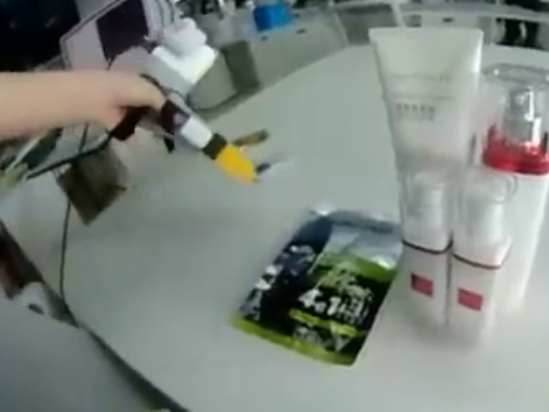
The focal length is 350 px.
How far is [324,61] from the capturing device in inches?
40.65

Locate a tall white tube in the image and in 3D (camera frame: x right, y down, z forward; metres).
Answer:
(424, 86), at (0.073, -0.065, 0.161)

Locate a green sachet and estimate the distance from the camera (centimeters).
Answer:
[322,289], 27.6 centimeters

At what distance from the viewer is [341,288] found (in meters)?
0.271

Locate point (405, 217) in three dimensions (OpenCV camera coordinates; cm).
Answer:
(6.9, 0.5, 17.5)

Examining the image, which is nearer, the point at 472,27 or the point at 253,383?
the point at 253,383

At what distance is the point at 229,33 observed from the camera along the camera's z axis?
3.225 meters

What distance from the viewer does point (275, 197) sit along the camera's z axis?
424 millimetres

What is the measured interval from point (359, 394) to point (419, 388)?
4.0cm

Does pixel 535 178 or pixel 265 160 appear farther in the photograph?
pixel 265 160

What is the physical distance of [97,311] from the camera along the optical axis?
0.374m

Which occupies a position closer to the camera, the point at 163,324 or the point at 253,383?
the point at 253,383

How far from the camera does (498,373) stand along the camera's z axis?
0.545 ft

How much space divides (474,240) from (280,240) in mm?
225

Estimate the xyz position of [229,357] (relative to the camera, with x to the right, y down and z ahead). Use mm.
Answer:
(-40, 116, 256)

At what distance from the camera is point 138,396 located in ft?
0.859

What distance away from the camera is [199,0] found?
4.547m

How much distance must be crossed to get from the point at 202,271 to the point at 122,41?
2.070 feet

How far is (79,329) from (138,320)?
0.361 ft

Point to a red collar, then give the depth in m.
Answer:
(516, 150), 0.139 m
